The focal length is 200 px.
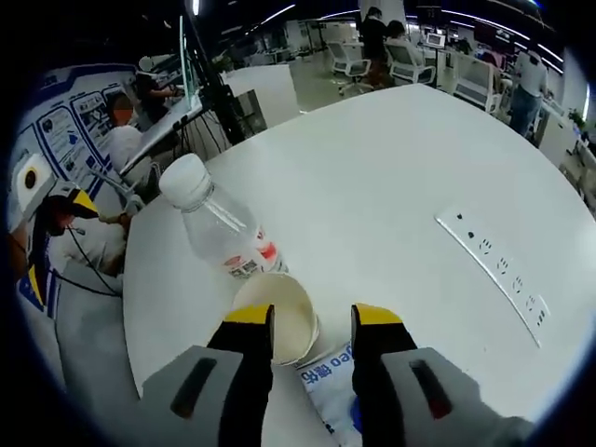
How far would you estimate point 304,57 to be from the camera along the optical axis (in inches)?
156.39

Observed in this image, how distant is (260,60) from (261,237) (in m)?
5.458

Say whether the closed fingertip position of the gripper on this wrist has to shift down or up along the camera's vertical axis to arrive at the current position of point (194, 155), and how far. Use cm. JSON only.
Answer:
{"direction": "up", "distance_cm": 9.3}

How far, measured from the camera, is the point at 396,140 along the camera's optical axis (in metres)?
0.365

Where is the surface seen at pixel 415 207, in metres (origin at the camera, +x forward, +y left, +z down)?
(0.257, -0.155, -0.013)

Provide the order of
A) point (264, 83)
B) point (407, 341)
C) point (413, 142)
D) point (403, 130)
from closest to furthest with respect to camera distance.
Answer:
point (407, 341) → point (413, 142) → point (403, 130) → point (264, 83)

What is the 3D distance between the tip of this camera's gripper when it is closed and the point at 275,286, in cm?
3.8

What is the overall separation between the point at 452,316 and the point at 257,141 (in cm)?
52.9

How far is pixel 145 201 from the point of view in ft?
3.543

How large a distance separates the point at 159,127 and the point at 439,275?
2.329ft

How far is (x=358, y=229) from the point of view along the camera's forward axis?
25.5 cm

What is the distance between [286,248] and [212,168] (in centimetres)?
31.9

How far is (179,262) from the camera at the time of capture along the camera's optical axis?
0.279 meters

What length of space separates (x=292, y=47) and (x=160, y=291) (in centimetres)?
568.6

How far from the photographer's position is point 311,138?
1.384ft

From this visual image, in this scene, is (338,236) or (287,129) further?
(287,129)

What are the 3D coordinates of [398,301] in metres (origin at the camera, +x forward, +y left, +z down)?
(0.187, -0.099, 0.094)

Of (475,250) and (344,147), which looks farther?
(344,147)

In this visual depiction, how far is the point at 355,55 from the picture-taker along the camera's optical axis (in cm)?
211.7

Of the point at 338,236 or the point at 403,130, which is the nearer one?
the point at 338,236

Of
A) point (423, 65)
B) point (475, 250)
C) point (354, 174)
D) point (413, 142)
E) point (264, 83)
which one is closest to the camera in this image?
point (475, 250)

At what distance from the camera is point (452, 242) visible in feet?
0.688

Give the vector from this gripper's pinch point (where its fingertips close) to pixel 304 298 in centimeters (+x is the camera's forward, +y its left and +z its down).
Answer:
(0.2, 1.4, 0.2)

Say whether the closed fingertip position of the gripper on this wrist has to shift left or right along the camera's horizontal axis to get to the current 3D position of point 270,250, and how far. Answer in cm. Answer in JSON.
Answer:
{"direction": "left", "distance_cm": 4.5}

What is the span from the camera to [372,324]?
0.085 m

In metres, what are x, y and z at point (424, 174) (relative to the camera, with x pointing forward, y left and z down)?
(0.291, -0.198, -0.072)

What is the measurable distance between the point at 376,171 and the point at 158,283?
1.416 feet
